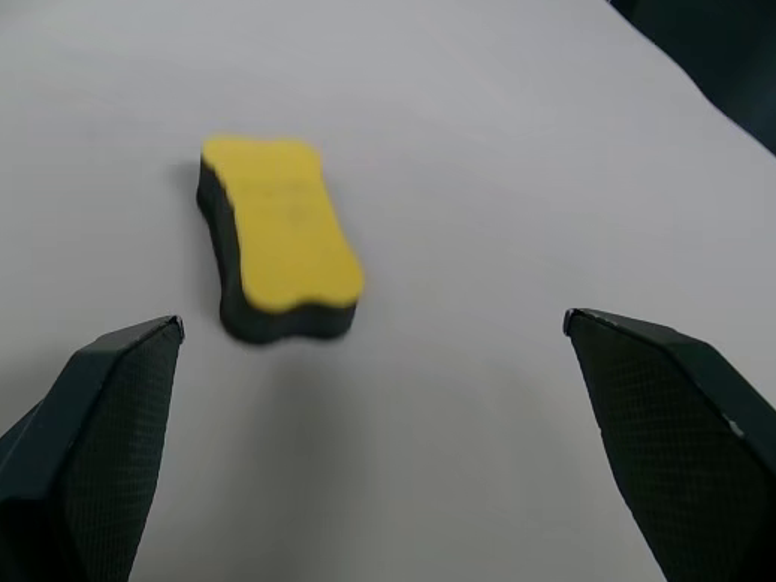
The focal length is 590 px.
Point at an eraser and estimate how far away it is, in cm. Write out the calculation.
Position in the image: (292, 276)
Edges: (214, 250), (338, 225)
Span in pixels = √((338 - 214)² + (250 - 225)²) = 126 px
Actual span ≈ 3.5 cm
Depth = focal length · actual span / span in pixels = 590 · 3.5 / 126 = 16.4 cm
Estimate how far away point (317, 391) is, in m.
0.150
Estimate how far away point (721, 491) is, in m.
0.065
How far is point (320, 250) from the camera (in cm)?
15.9
